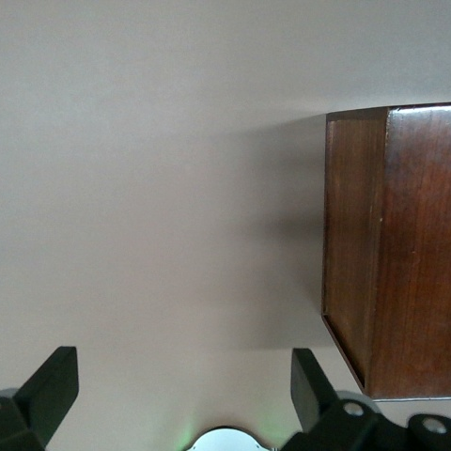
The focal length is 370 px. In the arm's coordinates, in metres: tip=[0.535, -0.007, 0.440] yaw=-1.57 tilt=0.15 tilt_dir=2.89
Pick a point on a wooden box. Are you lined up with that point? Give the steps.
Wooden box: pixel (413, 265)
Going straight down, the gripper lands at: (210, 203)
Gap right in the image ≈ 0.225 m
Gap up in the image ≈ -0.033 m
Image right, in the arm's axes = (cos(yaw), sin(yaw)) = (cos(-1.57), sin(-1.57)) = (0.001, -1.000)
Image up, in the arm's axes = (-sin(yaw), cos(yaw)) = (1.000, 0.001)
Move = gap right · image right + gap up · image up = 0.225 · (0.001, -1.000) + (-0.033) · (1.000, 0.001) = (-0.033, -0.225) m
New position = tip + move = (0.535, -0.007) + (-0.033, -0.225) = (0.502, -0.232) m
Distance to move = √((-0.033)² + (-0.225)²) = 0.227 m
Lined up (within 0.02 m)? 0.227 ≥ 0.02, so no
